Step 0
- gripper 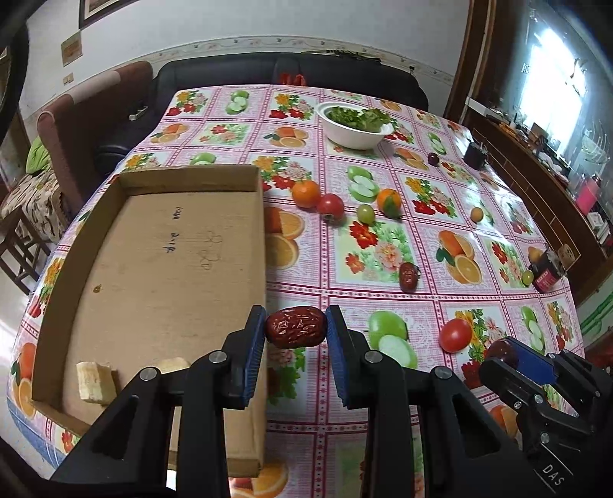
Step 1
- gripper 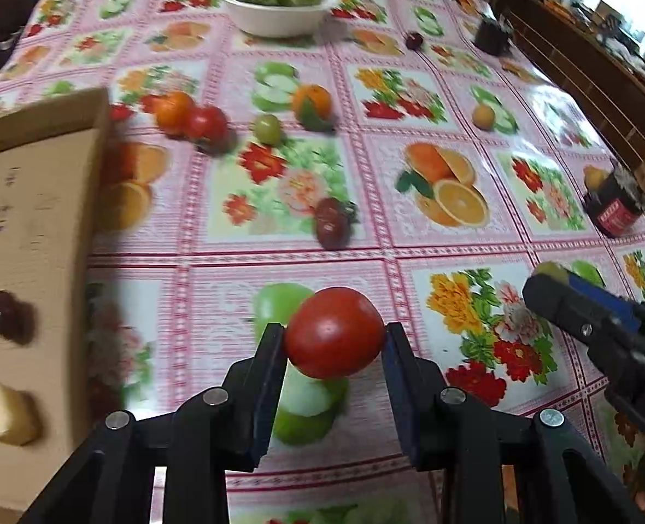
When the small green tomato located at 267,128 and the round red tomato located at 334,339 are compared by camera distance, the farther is the small green tomato.
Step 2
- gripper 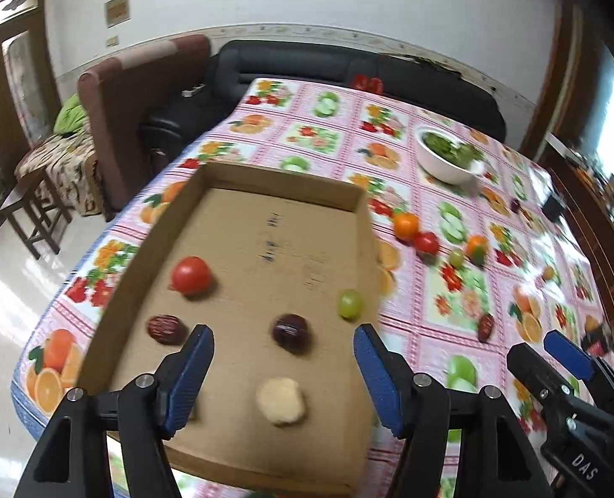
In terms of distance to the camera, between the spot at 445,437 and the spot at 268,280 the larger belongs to the spot at 268,280.
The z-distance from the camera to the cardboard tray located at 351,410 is 166 millimeters.
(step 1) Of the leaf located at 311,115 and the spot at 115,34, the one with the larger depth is the spot at 115,34.
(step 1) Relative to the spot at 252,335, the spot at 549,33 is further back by 577 millimeters.
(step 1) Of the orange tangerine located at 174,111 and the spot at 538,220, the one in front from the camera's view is the orange tangerine located at 174,111.
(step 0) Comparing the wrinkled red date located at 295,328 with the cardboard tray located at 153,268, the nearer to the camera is the wrinkled red date.
